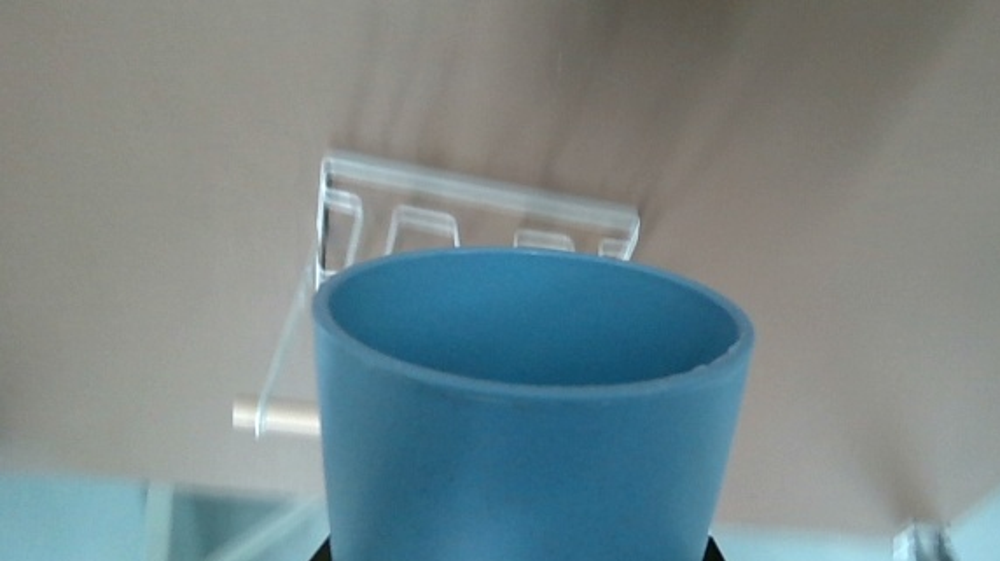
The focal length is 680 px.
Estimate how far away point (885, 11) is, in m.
0.407
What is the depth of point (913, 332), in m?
0.609
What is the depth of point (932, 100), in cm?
45.0
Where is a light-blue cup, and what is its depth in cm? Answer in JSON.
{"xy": [530, 408], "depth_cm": 8.6}
